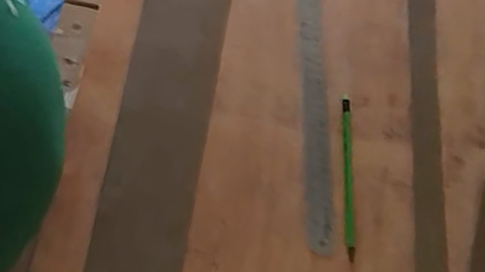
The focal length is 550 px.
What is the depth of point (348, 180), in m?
0.57
